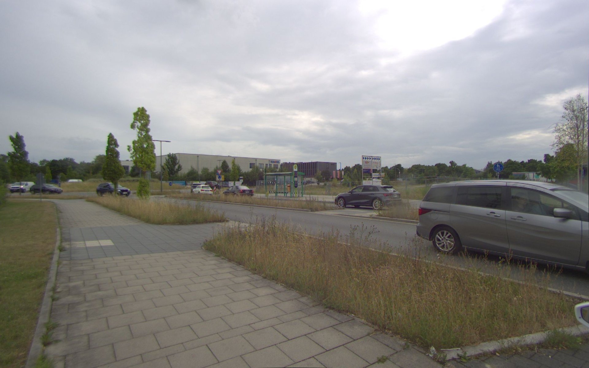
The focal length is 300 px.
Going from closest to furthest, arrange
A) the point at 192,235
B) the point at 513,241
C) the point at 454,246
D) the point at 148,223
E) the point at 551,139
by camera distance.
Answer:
1. the point at 513,241
2. the point at 454,246
3. the point at 192,235
4. the point at 148,223
5. the point at 551,139

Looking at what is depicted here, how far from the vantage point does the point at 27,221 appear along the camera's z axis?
10872 millimetres

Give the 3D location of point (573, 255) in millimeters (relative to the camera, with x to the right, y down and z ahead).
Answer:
(4523, 1085, 4944)

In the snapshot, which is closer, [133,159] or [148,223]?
[148,223]

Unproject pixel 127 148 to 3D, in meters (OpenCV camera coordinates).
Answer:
(-10.34, -2.21, 18.43)

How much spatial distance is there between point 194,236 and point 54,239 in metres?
3.39

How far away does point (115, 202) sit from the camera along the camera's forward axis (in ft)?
61.2

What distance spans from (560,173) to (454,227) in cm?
3404

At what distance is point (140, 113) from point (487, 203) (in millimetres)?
18656

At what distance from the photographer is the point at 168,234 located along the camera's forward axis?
9.18 meters

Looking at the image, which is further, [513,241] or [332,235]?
[332,235]

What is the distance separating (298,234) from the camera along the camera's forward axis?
8.35 meters

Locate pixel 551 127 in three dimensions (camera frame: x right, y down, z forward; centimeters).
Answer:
(1720, -379, 2039)

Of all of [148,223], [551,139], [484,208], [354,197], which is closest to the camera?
[484,208]

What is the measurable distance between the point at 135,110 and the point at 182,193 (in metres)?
15.4

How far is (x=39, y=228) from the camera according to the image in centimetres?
942

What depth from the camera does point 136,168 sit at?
1860 cm

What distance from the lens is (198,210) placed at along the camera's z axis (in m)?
12.8

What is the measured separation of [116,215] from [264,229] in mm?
9059

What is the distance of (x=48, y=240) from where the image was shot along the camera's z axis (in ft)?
24.2

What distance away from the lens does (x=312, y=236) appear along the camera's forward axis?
26.7ft

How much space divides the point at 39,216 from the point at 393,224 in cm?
1408

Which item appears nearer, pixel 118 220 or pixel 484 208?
pixel 484 208
